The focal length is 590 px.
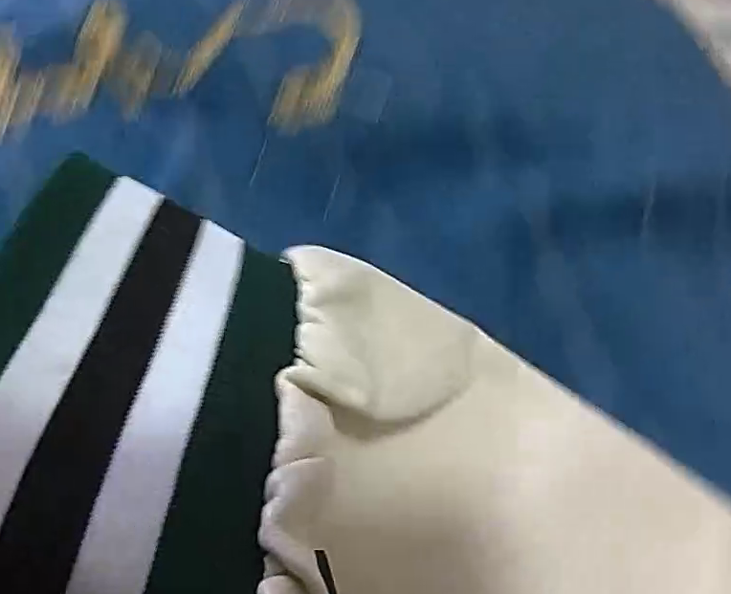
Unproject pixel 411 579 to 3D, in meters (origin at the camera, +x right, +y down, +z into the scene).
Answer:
(0.012, 0.060, 0.116)

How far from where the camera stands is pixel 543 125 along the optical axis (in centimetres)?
20.5

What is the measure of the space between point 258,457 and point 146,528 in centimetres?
2.2

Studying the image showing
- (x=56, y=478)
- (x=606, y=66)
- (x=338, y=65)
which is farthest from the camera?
(x=606, y=66)

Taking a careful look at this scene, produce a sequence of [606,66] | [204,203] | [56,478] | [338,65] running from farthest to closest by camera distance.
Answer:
[606,66] > [338,65] > [204,203] > [56,478]

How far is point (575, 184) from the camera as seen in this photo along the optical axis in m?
0.20

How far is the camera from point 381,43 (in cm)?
20.0

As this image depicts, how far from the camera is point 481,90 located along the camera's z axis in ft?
0.67

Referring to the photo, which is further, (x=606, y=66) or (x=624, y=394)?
(x=606, y=66)

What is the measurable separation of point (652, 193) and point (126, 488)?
0.21m

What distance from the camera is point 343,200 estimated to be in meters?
0.17

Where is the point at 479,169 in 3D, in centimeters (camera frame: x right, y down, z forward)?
(3.8, -4.2, 18.7)

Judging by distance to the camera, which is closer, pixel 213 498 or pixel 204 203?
pixel 213 498

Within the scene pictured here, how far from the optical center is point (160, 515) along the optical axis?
0.236ft

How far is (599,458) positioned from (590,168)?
10.8cm

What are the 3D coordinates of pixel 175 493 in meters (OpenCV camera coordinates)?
(-0.026, 0.027, 0.075)

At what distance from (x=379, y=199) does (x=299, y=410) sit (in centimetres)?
9.0

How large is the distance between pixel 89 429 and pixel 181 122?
0.402 ft

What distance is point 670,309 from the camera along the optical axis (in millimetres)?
180

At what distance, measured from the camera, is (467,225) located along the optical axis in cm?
17.5

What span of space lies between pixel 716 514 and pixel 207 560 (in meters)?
0.16

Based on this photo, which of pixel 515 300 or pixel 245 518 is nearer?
pixel 245 518

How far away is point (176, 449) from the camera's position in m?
0.08
